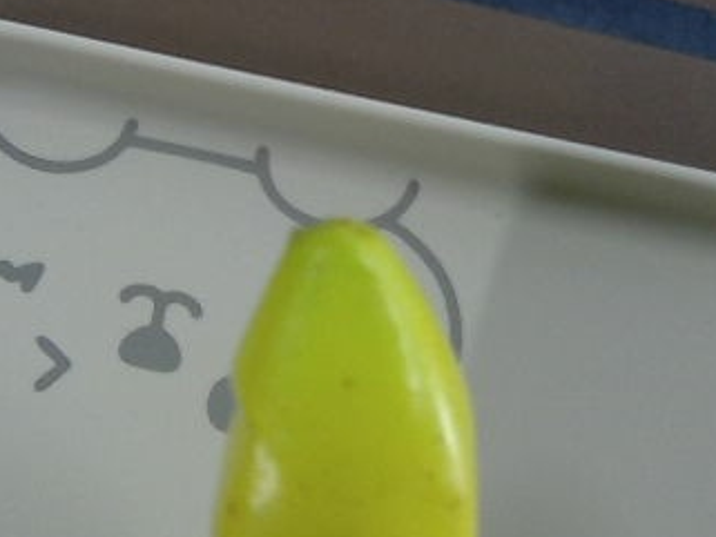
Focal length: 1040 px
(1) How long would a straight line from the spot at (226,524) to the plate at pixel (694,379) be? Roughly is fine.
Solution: Around 0.10 metres.
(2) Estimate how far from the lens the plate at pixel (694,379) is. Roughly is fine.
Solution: Around 0.20 metres.
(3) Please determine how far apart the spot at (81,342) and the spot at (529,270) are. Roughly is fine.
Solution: Around 0.08 metres.
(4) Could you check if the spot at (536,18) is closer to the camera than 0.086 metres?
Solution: Nope.
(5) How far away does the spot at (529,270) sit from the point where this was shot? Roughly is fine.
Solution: Around 0.20 metres.
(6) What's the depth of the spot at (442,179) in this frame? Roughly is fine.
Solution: Around 0.20 metres.
